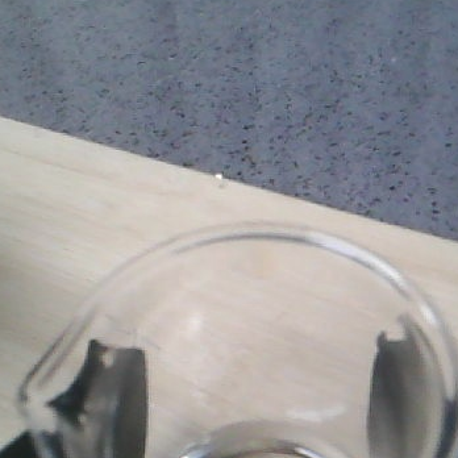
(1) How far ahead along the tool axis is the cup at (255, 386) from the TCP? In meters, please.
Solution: Approximately 0.013 m.
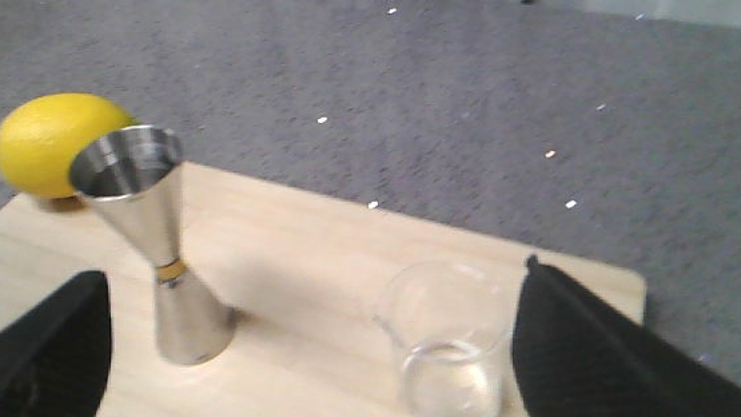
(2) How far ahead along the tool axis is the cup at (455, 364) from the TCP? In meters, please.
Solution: Approximately 0.115 m.
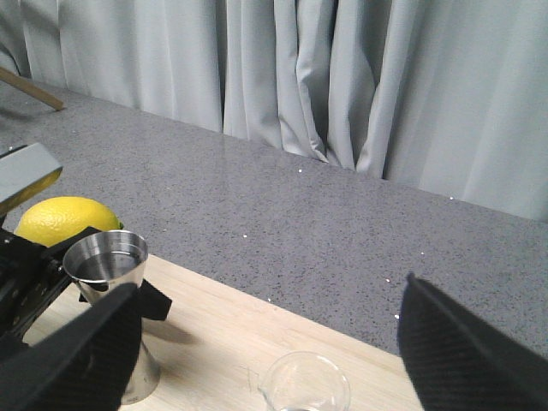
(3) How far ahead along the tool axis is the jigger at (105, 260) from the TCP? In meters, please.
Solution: Approximately 0.135 m.
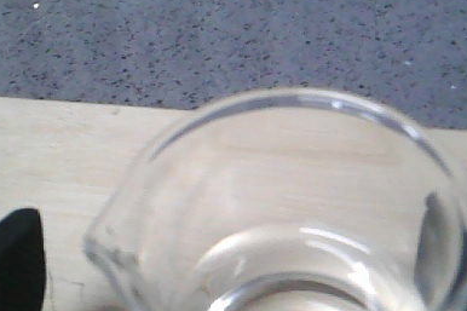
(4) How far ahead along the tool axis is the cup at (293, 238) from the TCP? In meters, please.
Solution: Approximately 0.022 m.
